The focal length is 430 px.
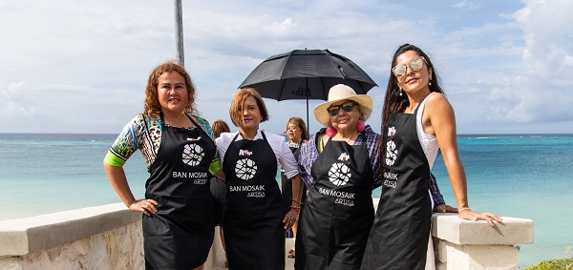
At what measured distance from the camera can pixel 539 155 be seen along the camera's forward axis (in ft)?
187

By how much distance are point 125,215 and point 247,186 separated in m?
1.04

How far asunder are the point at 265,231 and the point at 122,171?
1.04 metres

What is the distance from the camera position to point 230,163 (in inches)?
121

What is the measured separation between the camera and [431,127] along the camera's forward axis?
2.39m

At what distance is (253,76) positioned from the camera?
5.77 metres

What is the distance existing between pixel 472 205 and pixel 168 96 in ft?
76.3

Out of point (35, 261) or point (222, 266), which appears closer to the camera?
point (35, 261)

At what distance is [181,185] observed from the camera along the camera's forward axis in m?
2.63

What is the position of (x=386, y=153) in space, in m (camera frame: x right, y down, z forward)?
(0.59, 0.11, 2.58)

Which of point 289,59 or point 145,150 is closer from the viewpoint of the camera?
point 145,150

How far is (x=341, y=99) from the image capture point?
2938mm

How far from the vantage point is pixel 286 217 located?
10.4 feet

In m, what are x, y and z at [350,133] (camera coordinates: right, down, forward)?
(0.43, -0.01, 2.96)

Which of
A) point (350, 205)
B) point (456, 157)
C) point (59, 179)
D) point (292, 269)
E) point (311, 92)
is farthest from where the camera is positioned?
point (59, 179)

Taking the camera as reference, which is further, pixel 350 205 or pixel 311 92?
pixel 311 92

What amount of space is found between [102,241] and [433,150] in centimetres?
233

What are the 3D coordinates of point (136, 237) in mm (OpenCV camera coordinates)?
(-1240, 843, 3572)

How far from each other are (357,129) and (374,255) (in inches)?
33.8

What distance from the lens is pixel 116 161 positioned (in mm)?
2660

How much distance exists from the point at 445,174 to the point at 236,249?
35.8 m

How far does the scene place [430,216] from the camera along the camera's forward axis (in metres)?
2.44

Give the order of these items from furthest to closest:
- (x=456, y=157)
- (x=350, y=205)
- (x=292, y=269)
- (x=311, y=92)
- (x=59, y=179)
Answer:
(x=59, y=179)
(x=311, y=92)
(x=292, y=269)
(x=350, y=205)
(x=456, y=157)
